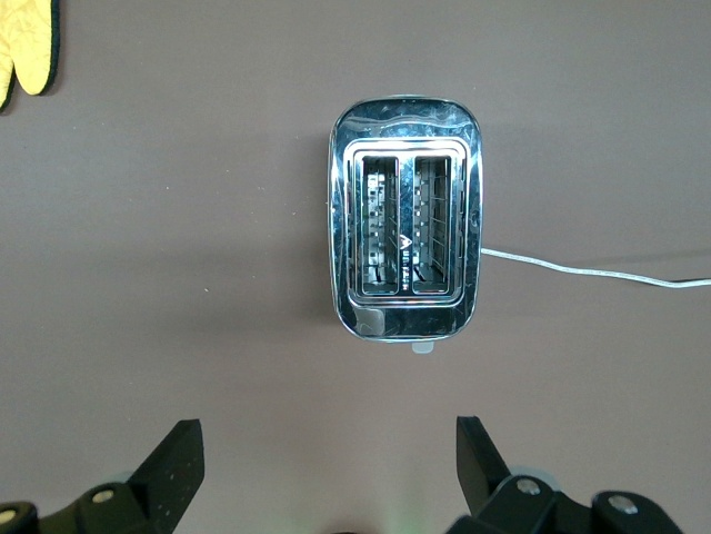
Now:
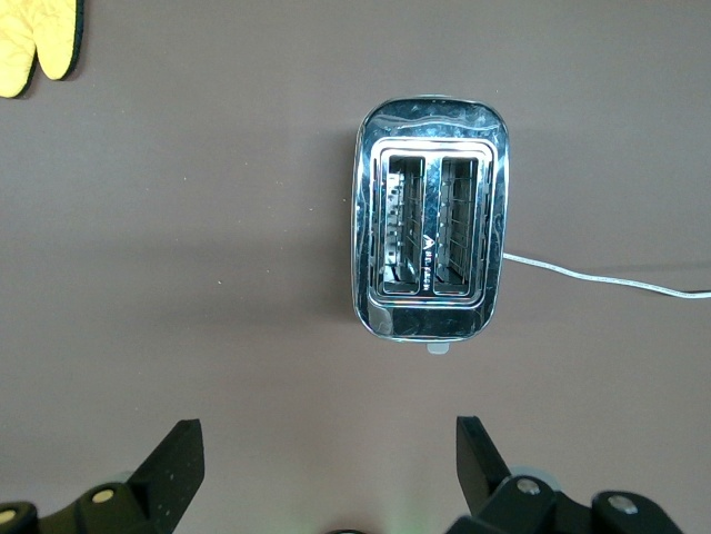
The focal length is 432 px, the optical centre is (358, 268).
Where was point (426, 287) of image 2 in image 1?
[405, 287]
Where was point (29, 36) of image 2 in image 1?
[6, 52]
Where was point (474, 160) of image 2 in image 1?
[448, 158]
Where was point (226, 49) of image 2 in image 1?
[202, 58]
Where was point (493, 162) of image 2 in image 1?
[467, 160]
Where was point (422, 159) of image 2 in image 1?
[396, 159]
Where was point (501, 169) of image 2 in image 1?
[475, 166]
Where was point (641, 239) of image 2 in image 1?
[625, 230]
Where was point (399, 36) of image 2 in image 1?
[373, 37]
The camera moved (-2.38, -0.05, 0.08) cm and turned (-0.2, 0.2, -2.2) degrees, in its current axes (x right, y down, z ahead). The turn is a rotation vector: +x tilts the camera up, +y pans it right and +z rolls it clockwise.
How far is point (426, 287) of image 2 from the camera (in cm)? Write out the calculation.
In image 1: (405, 287)
Lens distortion: small
Without the rotation = (405, 287) rotated by (0.2, -0.2, 2.2) degrees = (403, 287)
Shift in x = 403 - 426 = -23 px
Pixels from centre = 403 - 358 = 45 px
Depth = (focal length * move right - pixels from centre * move ahead) / shift = (432 * (-2.38) - 45 * 0.08) / (-23) = (-1028.16 - 3.6) / (-23) = -1031.76 / (-23) = 44.9 cm
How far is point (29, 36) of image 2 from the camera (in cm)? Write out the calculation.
In image 1: (6, 52)
Lens distortion: small
Without the rotation = (6, 52) rotated by (0.2, -0.2, 2.2) degrees = (11, 36)
Shift in x = 11 - 29 = -18 px
Pixels from centre = 11 - 358 = -347 px
Depth = (focal length * move right - pixels from centre * move ahead) / shift = (432 * (-2.38) - (-347) * 0.08) / (-18) = (-1028.16 - (-27.76)) / (-18) = -1000.4 / (-18) = 55.6 cm
